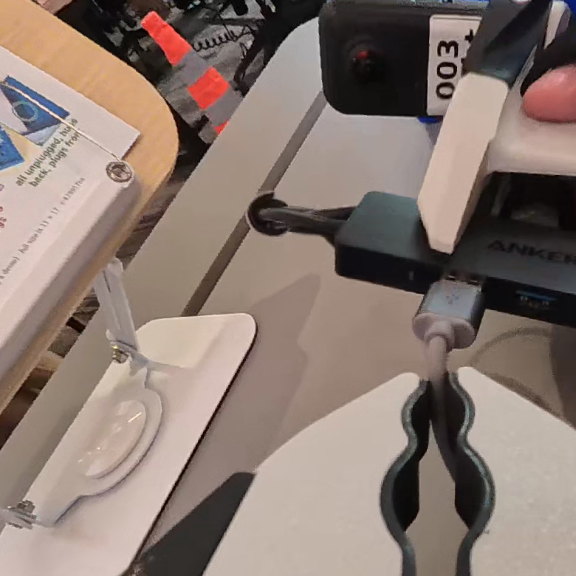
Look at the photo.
How far does the camera sit from pixel (474, 145)?
Answer: 0.169 meters.
The white stand located at (118, 440) is less than 0.83 meters from camera, true? (Y/N)
Answer: Y.
Identify whichever of pixel (262, 345) and pixel (523, 272) lies farther from the camera.
Answer: Pixel (262, 345).
Guess how far pixel (520, 11) is from the lens.
Answer: 0.194 meters.
